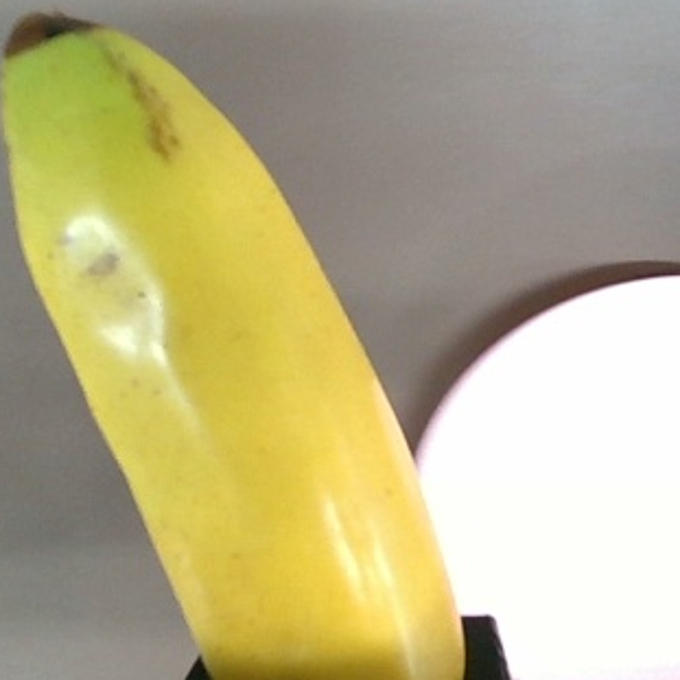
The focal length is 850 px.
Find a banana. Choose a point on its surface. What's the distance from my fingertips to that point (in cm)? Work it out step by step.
Where the fingertips would meet: pixel (358, 657), depth ≈ 16.4 cm
Banana: pixel (226, 377), depth ≈ 10.4 cm
Ahead = object depth − fingertip depth = 10.4 − 16.4 = -6.0 cm
Right of the fingertips ≈ -1.2 cm
Down from the fingertips ≈ -5.6 cm
Straight-line distance = √(ahead² + right² + down²) = √((-6.0)² + (-1.2)² + (-5.6)²) = 8.3 cm
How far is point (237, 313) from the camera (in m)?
0.104
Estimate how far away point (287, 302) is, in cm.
10.9
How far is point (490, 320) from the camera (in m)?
0.326
